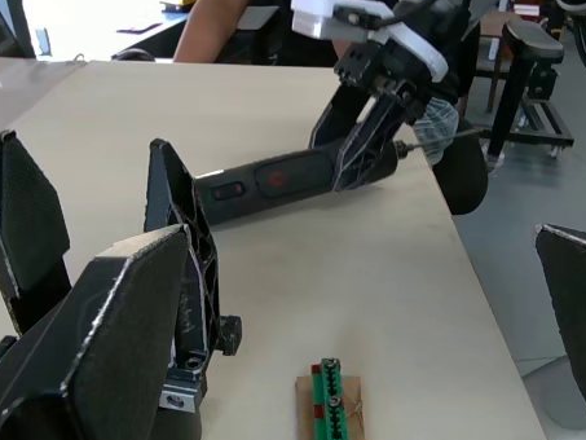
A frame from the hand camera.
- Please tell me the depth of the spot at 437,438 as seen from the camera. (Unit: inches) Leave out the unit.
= 9
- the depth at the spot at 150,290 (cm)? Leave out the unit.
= 8
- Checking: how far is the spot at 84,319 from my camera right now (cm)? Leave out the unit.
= 7
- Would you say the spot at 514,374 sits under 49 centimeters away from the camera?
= yes
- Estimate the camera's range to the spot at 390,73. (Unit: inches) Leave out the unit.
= 13
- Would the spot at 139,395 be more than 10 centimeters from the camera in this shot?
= no
